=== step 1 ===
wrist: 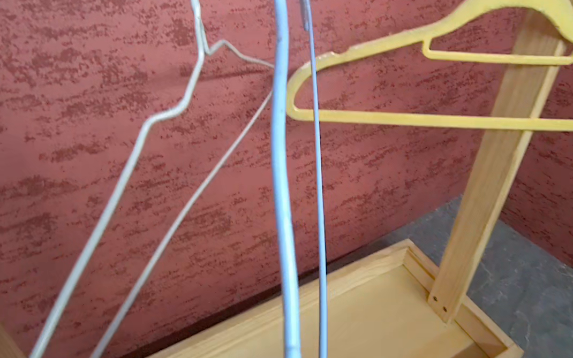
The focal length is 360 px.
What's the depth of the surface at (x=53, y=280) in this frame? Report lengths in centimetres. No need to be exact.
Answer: ~42 centimetres
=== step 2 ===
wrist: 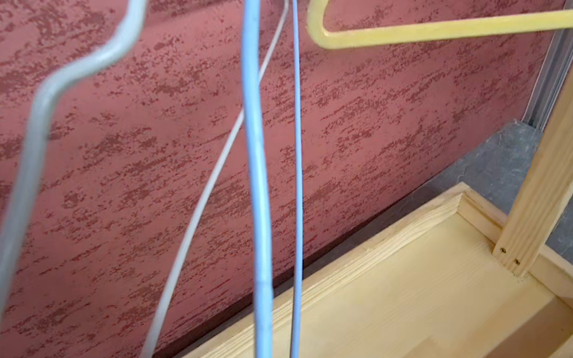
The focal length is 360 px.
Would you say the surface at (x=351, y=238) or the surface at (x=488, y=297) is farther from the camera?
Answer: The surface at (x=351, y=238)
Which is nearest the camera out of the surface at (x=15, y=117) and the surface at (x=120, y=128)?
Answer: The surface at (x=15, y=117)
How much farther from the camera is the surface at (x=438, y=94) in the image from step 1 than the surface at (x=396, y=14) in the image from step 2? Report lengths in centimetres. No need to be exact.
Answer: 22 centimetres
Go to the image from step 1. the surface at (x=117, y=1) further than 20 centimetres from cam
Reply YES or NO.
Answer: YES
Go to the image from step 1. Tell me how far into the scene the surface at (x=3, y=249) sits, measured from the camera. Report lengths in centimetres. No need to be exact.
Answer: ~38 centimetres
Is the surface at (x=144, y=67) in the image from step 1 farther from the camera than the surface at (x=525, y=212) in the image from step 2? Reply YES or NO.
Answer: NO
